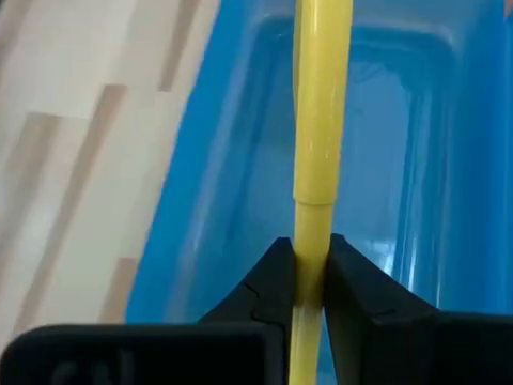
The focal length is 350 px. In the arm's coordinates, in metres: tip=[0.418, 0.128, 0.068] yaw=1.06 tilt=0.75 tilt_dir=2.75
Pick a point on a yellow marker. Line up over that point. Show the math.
Yellow marker: at (312, 209)
Where the gripper would land: (301, 253)
Offset right in the image ≈ 0.003 m
Offset up in the image ≈ 0.004 m
Image right, in the arm's axes = (cos(yaw), sin(yaw)) = (cos(1.06), sin(1.06)) = (0.489, 0.872)
Image up, in the arm's axes = (-sin(yaw), cos(yaw)) = (-0.872, 0.489)
Move = offset right × image right + offset up × image up = 0.003 × (0.489, 0.872) + 0.004 × (-0.872, 0.489) = (-0.002, 0.005) m
Target = tip + move = (0.418, 0.128) + (-0.002, 0.005) = (0.416, 0.133) m
Distance to move = √((-0.002)² + 0.005²) = 0.005 m
Lined up before moving (within 0.02 m)? 0.005 < 0.02, so yes
